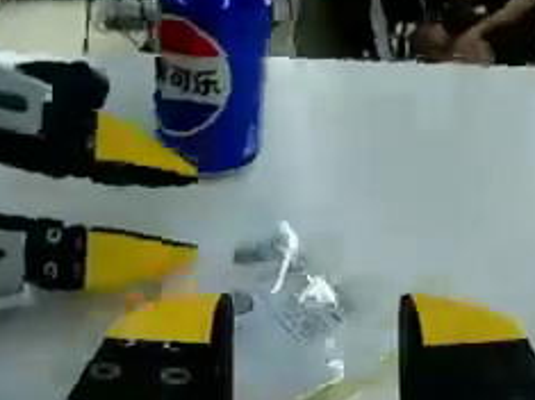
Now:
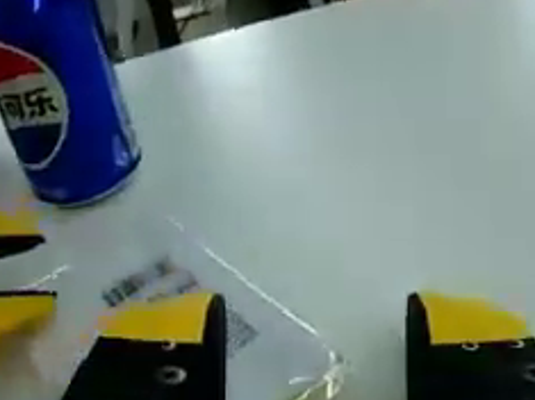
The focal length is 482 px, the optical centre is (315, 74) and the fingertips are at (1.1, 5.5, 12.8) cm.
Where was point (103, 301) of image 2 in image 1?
[231, 262]
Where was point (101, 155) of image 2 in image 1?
[236, 140]
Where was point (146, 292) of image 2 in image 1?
[267, 265]
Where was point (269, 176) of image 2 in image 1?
[353, 198]
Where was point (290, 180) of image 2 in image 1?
[366, 205]
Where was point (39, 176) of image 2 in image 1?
[179, 141]
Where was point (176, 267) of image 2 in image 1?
[283, 250]
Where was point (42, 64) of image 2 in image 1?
[221, 53]
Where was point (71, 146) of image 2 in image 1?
[217, 126]
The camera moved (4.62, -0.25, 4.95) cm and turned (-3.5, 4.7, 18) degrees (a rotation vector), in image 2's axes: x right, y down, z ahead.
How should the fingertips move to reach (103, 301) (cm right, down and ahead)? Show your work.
Same point in image 1: (231, 262)
Lens distortion: too large to triangulate
Depth by eye ≈ 14.3 cm
Right of the camera ≈ -7.4 cm
Down from the camera ≈ 8.0 cm
From the fingertips = (right, down, depth) - fingertips = (-7.4, 8.0, 14.3) - (1.1, 5.5, 12.8) = (-8.5, 2.5, 1.5) cm
If I closed now, would that point be between the fingertips? no
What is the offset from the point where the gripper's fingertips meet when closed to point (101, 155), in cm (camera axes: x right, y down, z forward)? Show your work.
Same point in image 1: (236, 140)
Lens distortion: too large to triangulate
Depth by eye ≈ 20.6 cm
Right of the camera ≈ -10.0 cm
Down from the camera ≈ 3.8 cm
From the fingertips = (right, down, depth) - fingertips = (-10.0, 3.8, 20.6) - (1.1, 5.5, 12.8) = (-11.1, -1.7, 7.8) cm
If I closed now, would that point be between the fingertips? no
